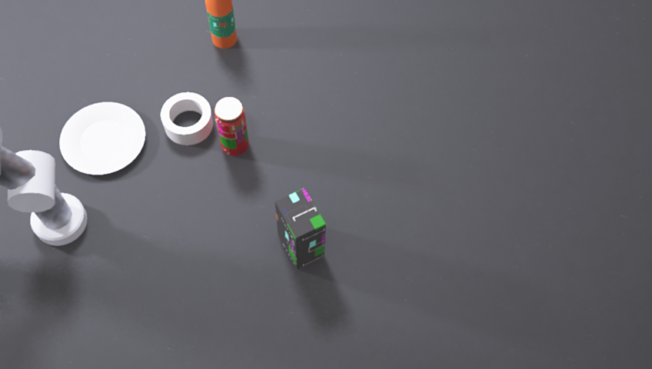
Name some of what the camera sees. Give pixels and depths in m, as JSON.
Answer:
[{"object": "box", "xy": [301, 227], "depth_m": 1.367}, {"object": "plate", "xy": [102, 137], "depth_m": 1.631}]

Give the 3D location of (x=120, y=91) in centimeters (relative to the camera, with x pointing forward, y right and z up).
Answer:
(169.5, -48.0, 21.8)

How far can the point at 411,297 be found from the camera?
1.479 m

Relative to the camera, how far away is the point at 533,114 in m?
1.689

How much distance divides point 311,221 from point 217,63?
56.0 centimetres

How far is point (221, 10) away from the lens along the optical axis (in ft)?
5.375

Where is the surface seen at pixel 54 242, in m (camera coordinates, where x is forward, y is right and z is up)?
(1.495, -0.559, -0.119)

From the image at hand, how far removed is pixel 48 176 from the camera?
1.358 metres

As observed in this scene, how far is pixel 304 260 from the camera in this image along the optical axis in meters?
1.480

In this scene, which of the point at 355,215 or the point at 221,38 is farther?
the point at 221,38

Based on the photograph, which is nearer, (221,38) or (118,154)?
(118,154)

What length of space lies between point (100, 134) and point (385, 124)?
64.6cm

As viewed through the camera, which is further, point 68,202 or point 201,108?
point 201,108

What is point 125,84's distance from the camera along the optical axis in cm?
170.3

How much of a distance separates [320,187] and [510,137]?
0.453m

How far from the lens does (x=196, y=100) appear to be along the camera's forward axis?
163.0cm

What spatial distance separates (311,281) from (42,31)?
918 mm

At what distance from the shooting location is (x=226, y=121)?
4.905 ft
